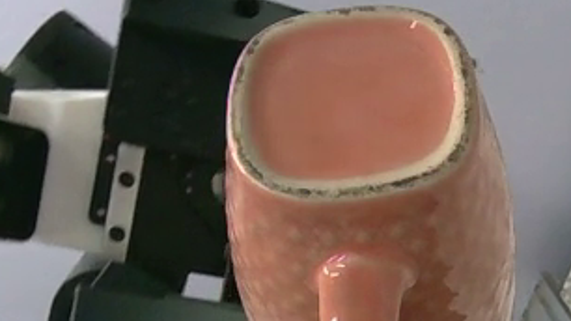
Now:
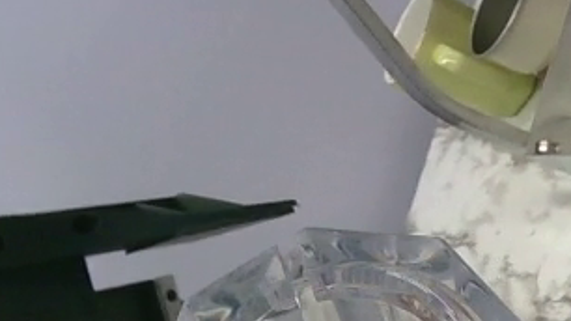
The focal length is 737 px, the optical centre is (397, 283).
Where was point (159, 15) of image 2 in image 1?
out of view
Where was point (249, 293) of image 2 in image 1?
moved
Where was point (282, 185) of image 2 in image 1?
out of view
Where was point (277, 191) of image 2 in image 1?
out of view
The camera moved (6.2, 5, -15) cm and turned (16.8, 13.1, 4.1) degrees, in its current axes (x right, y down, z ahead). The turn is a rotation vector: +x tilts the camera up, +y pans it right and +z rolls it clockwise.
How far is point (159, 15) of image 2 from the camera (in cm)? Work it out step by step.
Match in image 1: out of view, so can't triangulate
Estimated depth ≈ 74.3 cm
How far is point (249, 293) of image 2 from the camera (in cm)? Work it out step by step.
Match in image 1: it moved, so can't triangulate
Estimated depth ≈ 13.4 cm
